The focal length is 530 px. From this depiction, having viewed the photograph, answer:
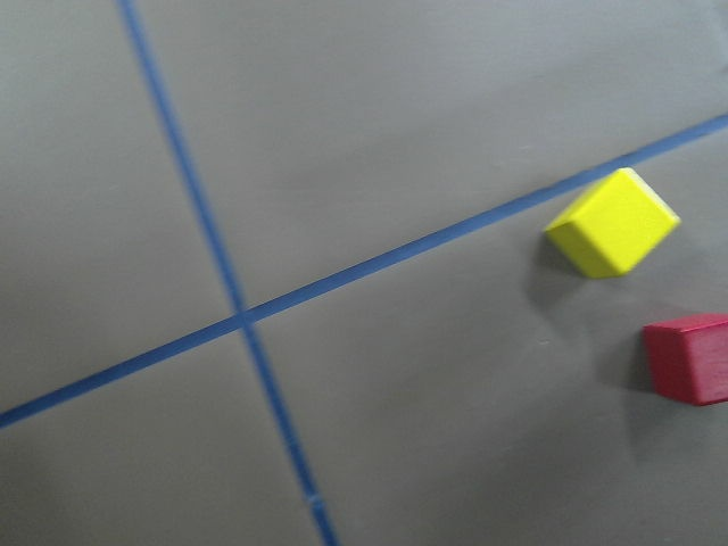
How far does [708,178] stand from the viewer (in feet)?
1.247

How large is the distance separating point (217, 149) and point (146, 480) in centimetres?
23.6

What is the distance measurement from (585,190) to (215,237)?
0.871ft

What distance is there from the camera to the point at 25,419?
14.41 inches

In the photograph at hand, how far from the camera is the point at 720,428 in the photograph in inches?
14.55

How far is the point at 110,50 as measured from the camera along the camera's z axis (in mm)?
380

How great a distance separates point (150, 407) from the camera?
1.204 ft

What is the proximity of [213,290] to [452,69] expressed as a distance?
233 mm

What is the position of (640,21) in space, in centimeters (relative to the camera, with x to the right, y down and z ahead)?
(20.2, -18.6, 38.4)

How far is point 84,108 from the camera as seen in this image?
1.239ft

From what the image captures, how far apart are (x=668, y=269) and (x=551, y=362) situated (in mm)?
108

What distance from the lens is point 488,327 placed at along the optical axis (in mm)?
372

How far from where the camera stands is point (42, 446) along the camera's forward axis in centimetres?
36.4

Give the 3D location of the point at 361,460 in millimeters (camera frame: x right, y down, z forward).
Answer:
(-2, 128, 366)

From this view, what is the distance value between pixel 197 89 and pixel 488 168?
0.711 ft

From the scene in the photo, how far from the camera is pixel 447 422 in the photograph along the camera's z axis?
368mm

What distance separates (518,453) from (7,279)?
0.378 meters

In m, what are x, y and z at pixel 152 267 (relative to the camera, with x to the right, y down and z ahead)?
(-0.149, -0.005, 0.372)
